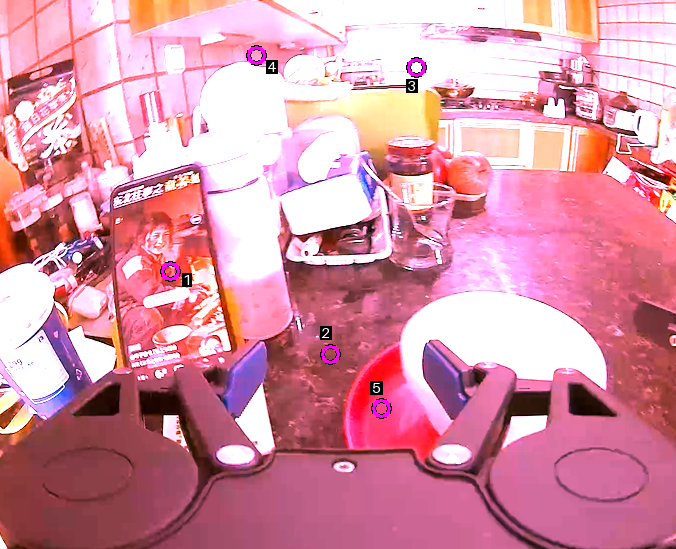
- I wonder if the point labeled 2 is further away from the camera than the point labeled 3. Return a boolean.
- False
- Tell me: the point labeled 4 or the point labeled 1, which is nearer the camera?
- The point labeled 1.
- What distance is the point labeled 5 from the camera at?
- Approx. 23.5 cm.
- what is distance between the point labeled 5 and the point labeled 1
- Approx. 16.9 cm.
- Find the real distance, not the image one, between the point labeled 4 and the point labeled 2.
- Approx. 154.6 cm.
